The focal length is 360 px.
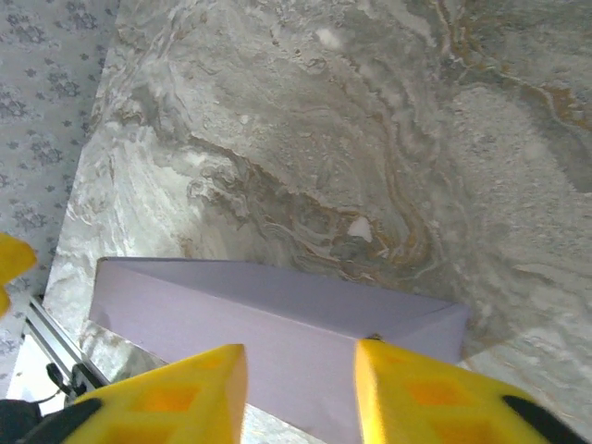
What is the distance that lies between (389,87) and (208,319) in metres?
0.225

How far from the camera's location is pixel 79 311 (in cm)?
53.6

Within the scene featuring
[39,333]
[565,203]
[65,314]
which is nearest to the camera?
[565,203]

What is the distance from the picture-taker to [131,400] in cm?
6.6

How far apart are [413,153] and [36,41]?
0.602 m

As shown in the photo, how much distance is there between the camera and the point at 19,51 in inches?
21.06

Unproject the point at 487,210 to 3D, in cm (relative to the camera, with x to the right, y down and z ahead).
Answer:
(12.5, -0.8, 23.7)

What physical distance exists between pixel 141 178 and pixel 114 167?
0.076m

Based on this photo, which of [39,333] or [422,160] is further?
[39,333]

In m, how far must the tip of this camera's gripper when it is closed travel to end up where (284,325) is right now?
0.054

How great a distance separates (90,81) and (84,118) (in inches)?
2.50

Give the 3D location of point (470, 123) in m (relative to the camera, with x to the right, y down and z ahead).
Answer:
(0.120, -0.069, 0.249)

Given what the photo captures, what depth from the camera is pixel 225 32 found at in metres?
0.414

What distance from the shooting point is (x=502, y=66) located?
241mm

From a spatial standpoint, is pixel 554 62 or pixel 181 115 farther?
pixel 181 115

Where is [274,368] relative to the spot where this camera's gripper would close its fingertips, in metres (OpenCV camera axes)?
(-0.010, 0.024, 0.053)

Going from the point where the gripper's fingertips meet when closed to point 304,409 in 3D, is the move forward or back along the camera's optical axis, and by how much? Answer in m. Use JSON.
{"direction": "forward", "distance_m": 0.043}

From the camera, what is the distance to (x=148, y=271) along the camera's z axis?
219mm

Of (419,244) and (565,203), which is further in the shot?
(419,244)

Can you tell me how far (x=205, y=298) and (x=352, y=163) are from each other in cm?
17.6

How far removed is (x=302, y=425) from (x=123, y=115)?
1.720ft

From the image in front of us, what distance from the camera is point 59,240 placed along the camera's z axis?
0.600 m

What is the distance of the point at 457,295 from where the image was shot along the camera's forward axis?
0.241 metres

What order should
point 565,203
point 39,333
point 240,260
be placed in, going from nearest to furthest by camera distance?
1. point 565,203
2. point 240,260
3. point 39,333

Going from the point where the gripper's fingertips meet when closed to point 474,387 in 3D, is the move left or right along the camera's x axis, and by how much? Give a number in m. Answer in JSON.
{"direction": "right", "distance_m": 0.032}

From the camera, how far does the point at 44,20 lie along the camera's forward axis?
1.799 feet

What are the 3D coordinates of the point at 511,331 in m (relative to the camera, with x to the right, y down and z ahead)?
(0.133, 0.067, 0.221)
